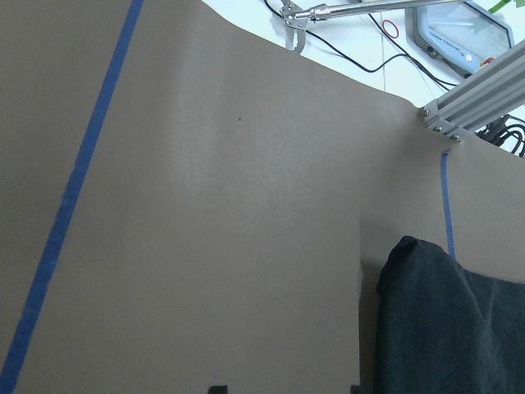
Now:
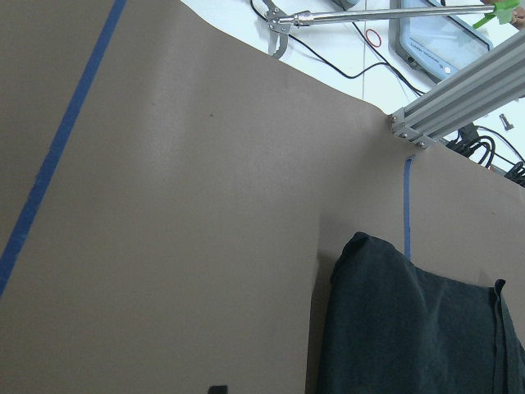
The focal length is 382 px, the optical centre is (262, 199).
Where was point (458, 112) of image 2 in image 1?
[497, 100]
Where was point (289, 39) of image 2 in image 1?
[306, 35]
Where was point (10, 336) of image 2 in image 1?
[46, 374]
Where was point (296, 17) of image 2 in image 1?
[312, 11]
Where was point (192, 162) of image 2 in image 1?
[223, 170]
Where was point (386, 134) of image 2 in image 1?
[419, 128]
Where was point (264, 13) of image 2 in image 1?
[279, 9]
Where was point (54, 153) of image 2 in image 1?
[79, 170]
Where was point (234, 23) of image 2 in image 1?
[249, 21]
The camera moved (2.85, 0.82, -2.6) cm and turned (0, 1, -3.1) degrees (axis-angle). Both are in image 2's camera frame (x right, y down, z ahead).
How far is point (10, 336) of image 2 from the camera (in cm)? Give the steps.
Match in image 1: (46, 374)
Lens distortion: small
Corrected for the turn = (46, 374) rotated by (0, -1, 3.1) degrees = (28, 364)
Parallax in y = 364 - 336 = 28 px
Pixels from centre = 364 - 199 = 165 px
Depth = (focal length × move down - pixels from centre × move ahead) / parallax = (382 × 0.82 - 165 × (-2.6)) / 28 = (313.24 - (-429)) / 28 = 742.24 / 28 = 26.5 cm
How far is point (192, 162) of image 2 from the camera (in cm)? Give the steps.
Match in image 1: (223, 170)
Lens distortion: small
Corrected for the turn = (223, 170) rotated by (0, -1, 3.1) degrees = (218, 168)
Parallax in x = 218 - 192 = 26 px
Pixels from centre = 218 - 262 = -44 px
Depth = (focal length × move right - pixels from centre × move ahead) / parallax = (382 × 2.85 - (-44) × (-2.6)) / 26 = (1088.7 - 114.4) / 26 = 974.3 / 26 = 37.5 cm
